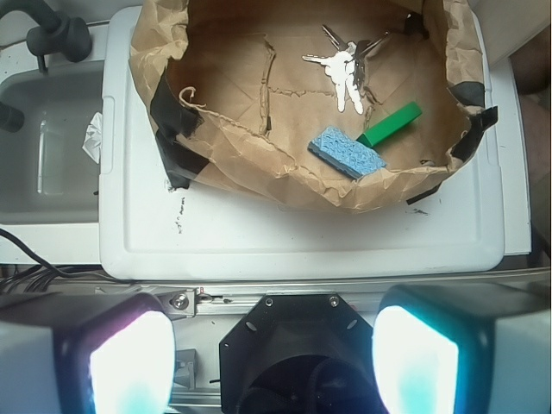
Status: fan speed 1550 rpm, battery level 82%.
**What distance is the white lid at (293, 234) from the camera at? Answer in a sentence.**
Relative to the camera, the white lid at (293, 234) sits at a depth of 27.3 centimeters.

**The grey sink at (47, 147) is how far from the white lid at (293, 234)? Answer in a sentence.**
From the white lid at (293, 234) to the grey sink at (47, 147) it is 27.7 centimeters.

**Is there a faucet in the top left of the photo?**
yes

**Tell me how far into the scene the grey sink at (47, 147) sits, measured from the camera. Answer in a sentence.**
The grey sink at (47, 147) is at a depth of 29.2 centimeters.

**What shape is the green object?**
a rectangular block

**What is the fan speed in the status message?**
1550 rpm

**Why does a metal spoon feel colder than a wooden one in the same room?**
Metal conducts heat away from your hand faster than wood does.

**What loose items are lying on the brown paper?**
keys, a blue sponge, a green block

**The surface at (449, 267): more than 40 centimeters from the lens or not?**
no

